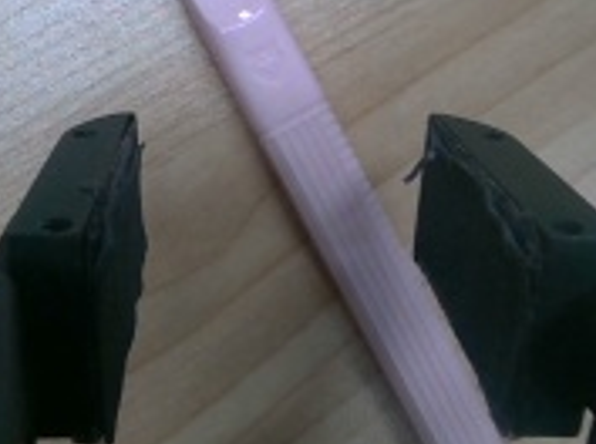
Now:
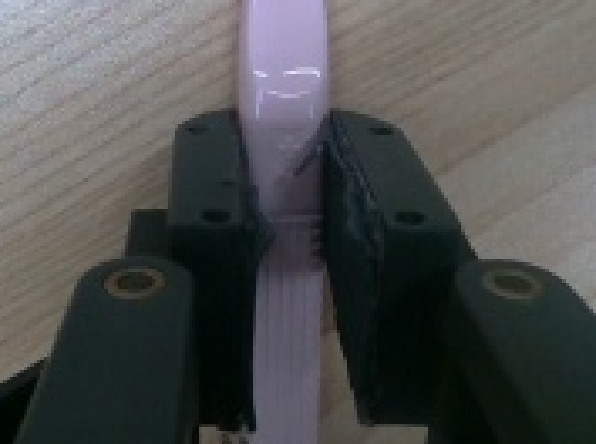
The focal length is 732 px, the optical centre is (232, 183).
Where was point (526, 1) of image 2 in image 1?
out of view
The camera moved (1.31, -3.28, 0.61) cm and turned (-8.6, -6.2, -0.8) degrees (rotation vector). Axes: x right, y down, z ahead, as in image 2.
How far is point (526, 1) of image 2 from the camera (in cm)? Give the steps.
Match in image 1: out of view, so can't triangulate
Estimated depth ≈ 10.5 cm
